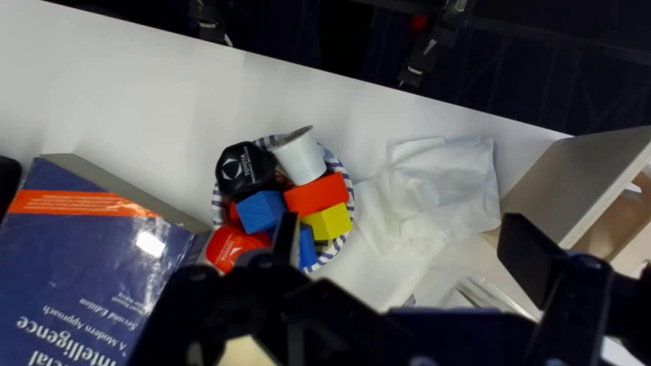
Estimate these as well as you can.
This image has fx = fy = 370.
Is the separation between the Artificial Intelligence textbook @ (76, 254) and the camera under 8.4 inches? No
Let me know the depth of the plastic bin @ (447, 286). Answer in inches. 16.8 inches, roughly.
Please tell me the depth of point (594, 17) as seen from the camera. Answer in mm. Somewhere near 279 millimeters.
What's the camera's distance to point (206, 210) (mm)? Maybe 429 millimeters.
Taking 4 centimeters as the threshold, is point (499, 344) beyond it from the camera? Yes
